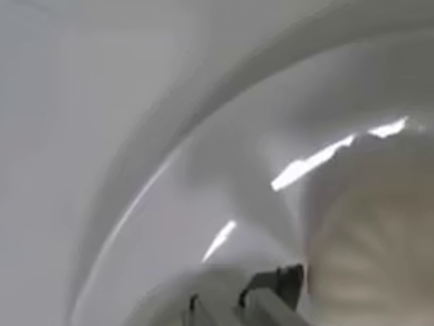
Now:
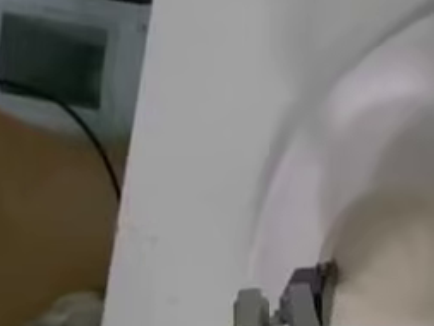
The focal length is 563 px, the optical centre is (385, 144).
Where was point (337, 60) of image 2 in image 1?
[137, 156]
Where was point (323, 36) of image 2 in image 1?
[113, 128]
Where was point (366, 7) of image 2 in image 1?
[161, 83]
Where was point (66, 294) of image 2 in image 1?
out of view
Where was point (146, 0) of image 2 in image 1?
out of view
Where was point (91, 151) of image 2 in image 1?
out of view
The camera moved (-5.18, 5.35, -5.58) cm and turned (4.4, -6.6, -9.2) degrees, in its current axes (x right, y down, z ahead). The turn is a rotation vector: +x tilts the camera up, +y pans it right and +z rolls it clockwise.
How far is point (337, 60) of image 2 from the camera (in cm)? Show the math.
In image 1: (137, 156)
Lens distortion: small
With the camera's turn undone = (137, 156) rotated by (-4.4, 6.6, 9.2) degrees = (208, 165)
Shift in x = 208 - 337 = -129 px
Pixels from centre = 208 - 385 = -177 px
Depth = (focal length * move right - pixels from centre * move ahead) / shift = (563 * (-5.18) - (-177) * (-5.58)) / (-129) = (-2916.34 - 987.66) / (-129) = -3904 / (-129) = 30.3 cm
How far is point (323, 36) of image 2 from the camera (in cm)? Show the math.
In image 1: (113, 128)
Lens distortion: small
With the camera's turn undone = (113, 128) rotated by (-4.4, 6.6, 9.2) degrees = (192, 135)
Shift in x = 192 - 323 = -131 px
Pixels from centre = 192 - 385 = -193 px
Depth = (focal length * move right - pixels from centre * move ahead) / shift = (563 * (-5.18) - (-193) * (-5.58)) / (-131) = (-2916.34 - 1076.94) / (-131) = -3993.28 / (-131) = 30.5 cm
